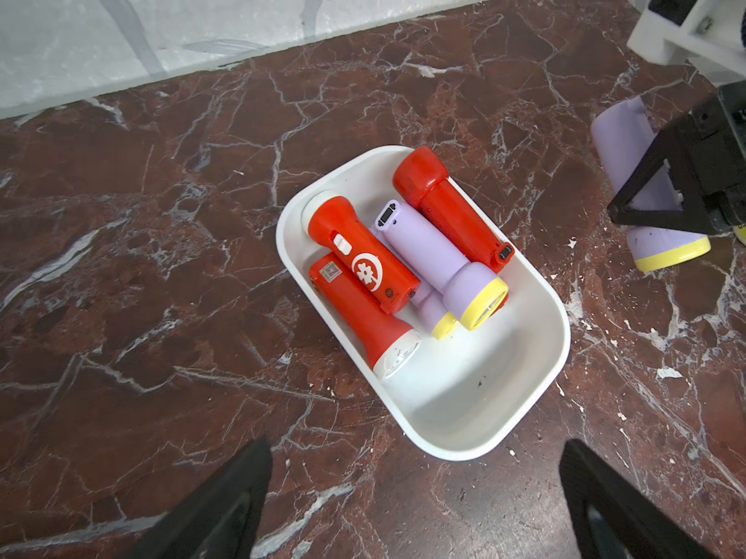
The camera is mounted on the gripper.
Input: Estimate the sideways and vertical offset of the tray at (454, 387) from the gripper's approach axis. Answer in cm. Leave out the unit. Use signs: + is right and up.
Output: [3.7, -13.0]
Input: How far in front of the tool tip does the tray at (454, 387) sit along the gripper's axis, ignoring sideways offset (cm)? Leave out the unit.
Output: 15.5
